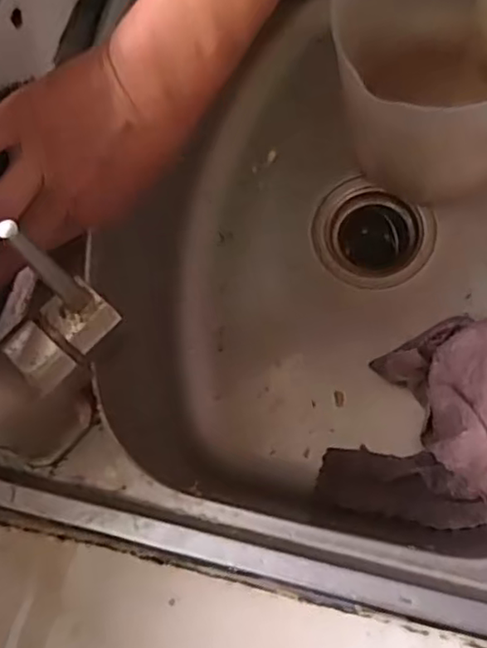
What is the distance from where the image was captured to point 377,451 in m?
0.538

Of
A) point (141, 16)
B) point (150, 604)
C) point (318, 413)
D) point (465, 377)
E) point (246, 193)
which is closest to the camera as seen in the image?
point (141, 16)

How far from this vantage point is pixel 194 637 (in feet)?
1.159

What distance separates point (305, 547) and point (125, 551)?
9.9cm

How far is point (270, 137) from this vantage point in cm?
65.8

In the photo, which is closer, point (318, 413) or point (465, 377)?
point (465, 377)

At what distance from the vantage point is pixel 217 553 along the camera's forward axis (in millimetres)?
357

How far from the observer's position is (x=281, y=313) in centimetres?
60.4

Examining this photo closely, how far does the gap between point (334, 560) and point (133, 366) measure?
0.267 meters

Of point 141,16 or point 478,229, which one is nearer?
point 141,16

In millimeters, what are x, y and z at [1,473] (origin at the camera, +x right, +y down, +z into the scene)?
(-135, 85, 389)

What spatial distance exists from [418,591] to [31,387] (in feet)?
0.723

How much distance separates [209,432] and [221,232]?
187 mm

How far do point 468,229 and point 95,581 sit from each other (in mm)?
423

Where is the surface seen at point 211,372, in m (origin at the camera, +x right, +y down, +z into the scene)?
(-0.025, 0.042, 0.577)

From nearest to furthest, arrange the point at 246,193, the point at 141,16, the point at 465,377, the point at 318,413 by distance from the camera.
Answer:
the point at 141,16
the point at 465,377
the point at 318,413
the point at 246,193

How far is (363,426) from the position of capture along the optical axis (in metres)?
0.550

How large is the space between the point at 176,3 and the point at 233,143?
13.16 inches

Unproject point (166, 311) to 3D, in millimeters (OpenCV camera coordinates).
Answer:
(-65, -11, 584)

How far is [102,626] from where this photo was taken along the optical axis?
0.364 meters

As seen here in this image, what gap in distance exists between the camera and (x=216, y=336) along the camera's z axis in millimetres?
590

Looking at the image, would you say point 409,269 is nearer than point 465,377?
No

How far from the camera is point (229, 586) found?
357mm
